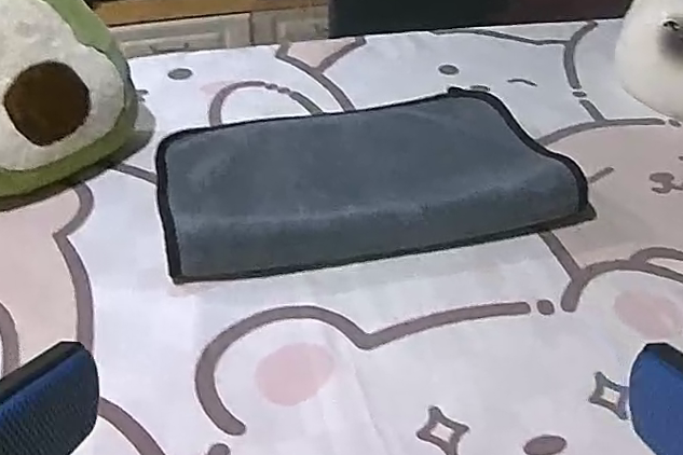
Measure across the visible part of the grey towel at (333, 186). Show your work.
Actual span ≈ 29.4 cm
Endpoints: (161, 212), (552, 154)
Span in the image = √((552 − 161)² + (212 − 154)²) = 395 px
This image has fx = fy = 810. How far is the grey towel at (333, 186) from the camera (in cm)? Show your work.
Distance = focal length × actual span / span in the image = 810 × 29.4 / 395 = 60.3 cm
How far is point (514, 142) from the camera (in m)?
0.644
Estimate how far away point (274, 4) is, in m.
2.331
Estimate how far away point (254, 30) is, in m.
2.357
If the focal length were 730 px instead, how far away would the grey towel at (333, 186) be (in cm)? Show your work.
Distance = focal length × actual span / span in the image = 730 × 29.4 / 395 = 54.3 cm
